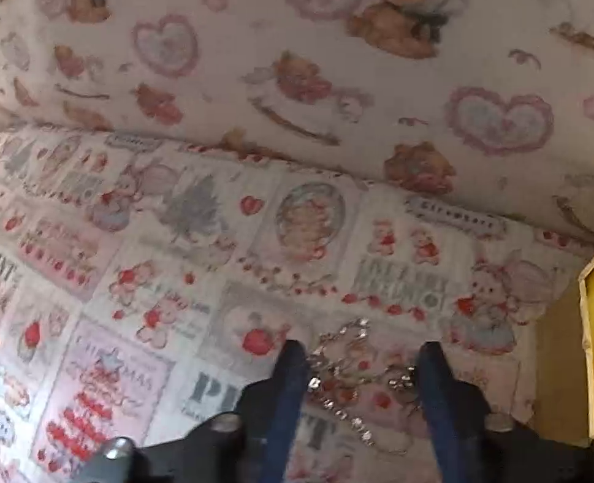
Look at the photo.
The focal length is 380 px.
Tell me which of the spot at 463,400 and the spot at 327,375 sits nearer to the lens.
A. the spot at 327,375 B. the spot at 463,400
Answer:
B
distance from camera to the spot at 539,235?
A. 6.5 centimeters B. 13.4 centimeters C. 27.7 centimeters D. 3.1 centimeters
Answer:
B
Which object lies further away from the lens, the spot at 144,19 or the spot at 292,10?
A. the spot at 292,10 B. the spot at 144,19
Answer:
B
